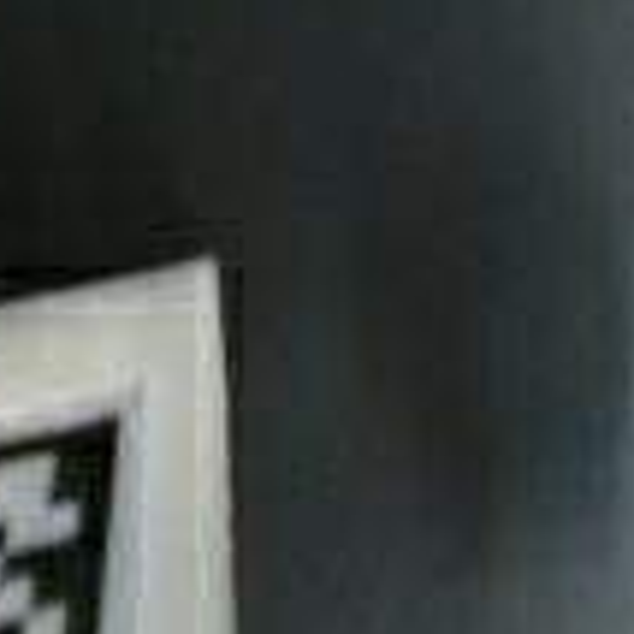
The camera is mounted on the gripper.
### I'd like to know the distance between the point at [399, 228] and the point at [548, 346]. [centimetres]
That's roughly 1.6 centimetres.

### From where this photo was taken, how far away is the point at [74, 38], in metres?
The depth is 0.085 metres.

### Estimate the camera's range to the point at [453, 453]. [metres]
It's roughly 0.098 metres from the lens.

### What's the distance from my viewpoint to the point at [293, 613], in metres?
About 0.100 metres.

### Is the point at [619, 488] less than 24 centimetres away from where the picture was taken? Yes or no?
Yes.

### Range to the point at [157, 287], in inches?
The camera is 3.6 inches from the point at [157, 287].

